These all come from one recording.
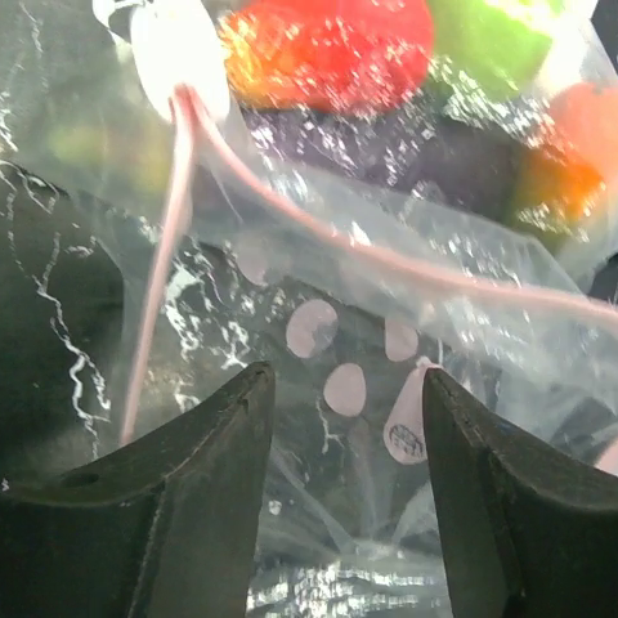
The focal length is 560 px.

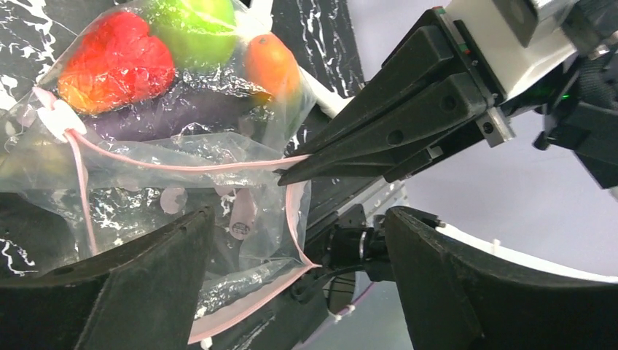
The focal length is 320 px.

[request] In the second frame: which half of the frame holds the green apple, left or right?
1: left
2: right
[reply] 1
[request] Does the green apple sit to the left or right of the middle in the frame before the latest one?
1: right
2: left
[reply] 1
